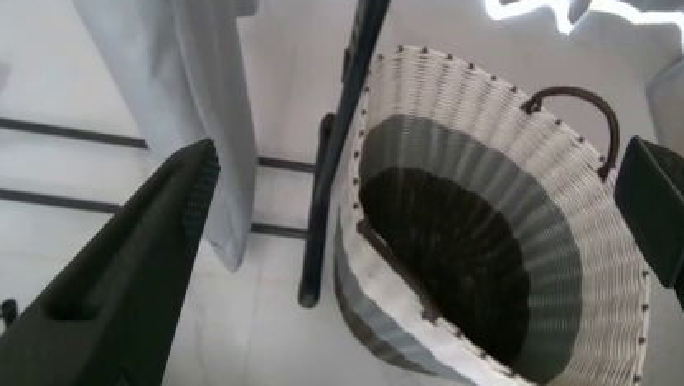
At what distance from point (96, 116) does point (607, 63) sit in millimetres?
1218

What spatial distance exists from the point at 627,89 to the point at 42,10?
4.563 ft

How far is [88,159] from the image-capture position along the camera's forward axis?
3.535ft

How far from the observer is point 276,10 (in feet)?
4.11

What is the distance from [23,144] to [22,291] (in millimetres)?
289

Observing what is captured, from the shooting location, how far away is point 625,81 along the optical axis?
1.32 meters

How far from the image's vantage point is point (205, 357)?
975mm

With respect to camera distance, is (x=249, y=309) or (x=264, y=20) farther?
(x=264, y=20)

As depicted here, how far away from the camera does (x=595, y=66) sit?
4.335 feet

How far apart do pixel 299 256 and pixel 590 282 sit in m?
0.53

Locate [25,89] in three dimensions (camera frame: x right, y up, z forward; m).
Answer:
(-0.641, 0.210, 1.115)

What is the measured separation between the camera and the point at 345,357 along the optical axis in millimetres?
1001

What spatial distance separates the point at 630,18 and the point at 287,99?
0.97 m

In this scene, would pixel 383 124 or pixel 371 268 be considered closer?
pixel 371 268

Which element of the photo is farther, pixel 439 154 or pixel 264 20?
pixel 264 20

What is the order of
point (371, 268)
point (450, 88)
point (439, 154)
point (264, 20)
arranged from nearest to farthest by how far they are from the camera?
point (371, 268), point (450, 88), point (439, 154), point (264, 20)

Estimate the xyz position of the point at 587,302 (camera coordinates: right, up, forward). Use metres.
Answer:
(0.356, -0.159, 0.761)

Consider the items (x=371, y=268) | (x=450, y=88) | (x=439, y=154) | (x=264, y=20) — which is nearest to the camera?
(x=371, y=268)

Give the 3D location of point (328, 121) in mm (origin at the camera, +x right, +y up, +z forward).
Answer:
(-28, 154, 1146)

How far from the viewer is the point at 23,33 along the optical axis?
1.16 meters

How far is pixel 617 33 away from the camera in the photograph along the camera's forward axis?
4.488 ft

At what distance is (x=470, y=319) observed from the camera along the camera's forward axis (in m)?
1.01

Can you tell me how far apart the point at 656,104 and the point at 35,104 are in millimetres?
1433
